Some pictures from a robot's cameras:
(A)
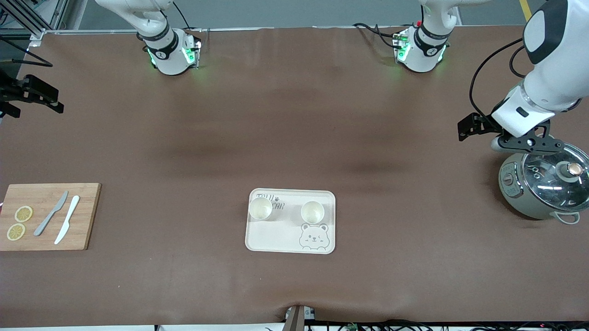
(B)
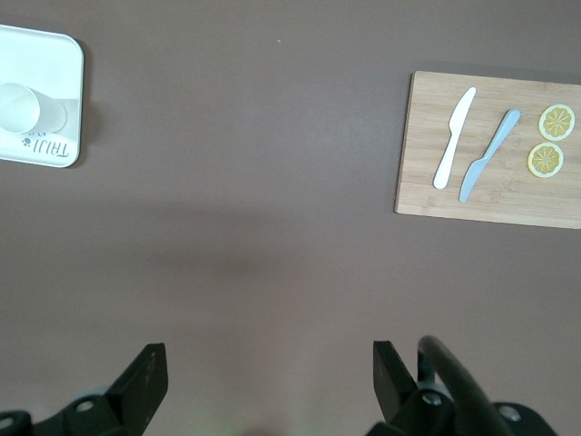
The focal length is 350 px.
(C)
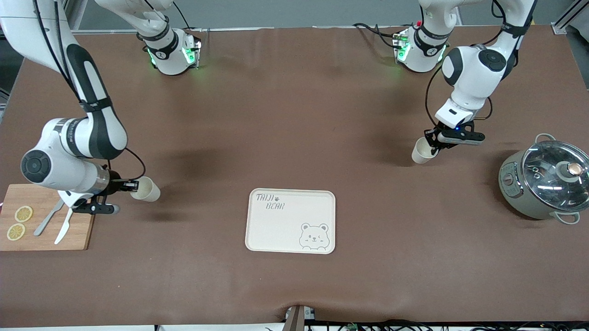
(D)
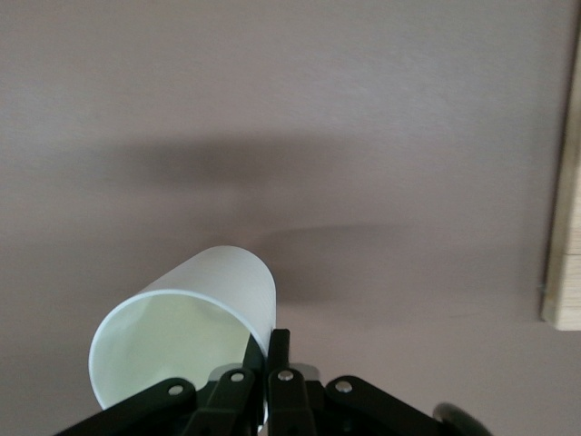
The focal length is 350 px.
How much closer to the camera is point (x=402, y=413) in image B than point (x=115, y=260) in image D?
15.0 centimetres

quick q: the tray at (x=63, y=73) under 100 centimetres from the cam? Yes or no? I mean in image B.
Yes

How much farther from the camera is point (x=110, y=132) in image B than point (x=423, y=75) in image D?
39.9 centimetres

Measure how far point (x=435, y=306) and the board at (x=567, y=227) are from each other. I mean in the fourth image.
~9.6 centimetres

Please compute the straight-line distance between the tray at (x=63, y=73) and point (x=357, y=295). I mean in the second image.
~64.5 centimetres

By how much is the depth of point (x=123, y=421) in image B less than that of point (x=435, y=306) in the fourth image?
13.5 centimetres

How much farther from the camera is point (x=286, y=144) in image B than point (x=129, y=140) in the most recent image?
38.3 centimetres

